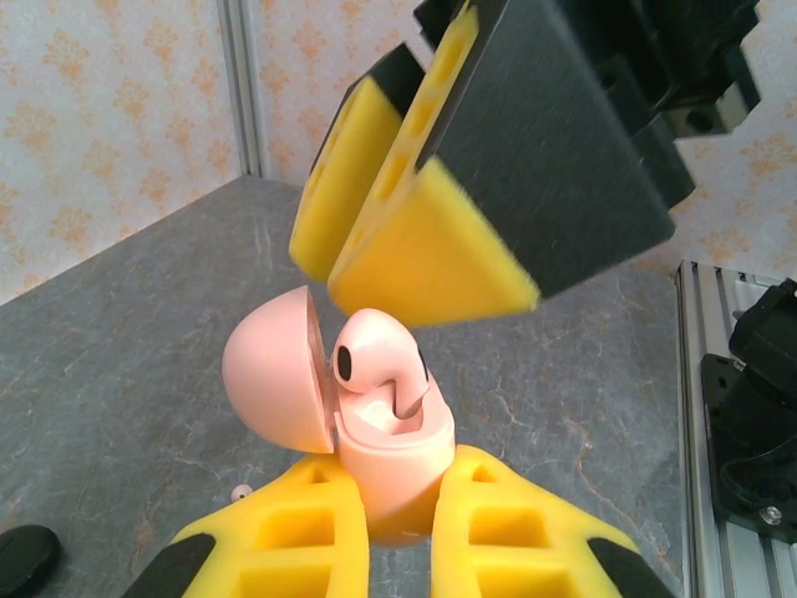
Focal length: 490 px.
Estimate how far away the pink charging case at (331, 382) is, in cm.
8.7
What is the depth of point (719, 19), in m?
0.092
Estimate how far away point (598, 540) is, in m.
0.065
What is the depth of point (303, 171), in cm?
87.7
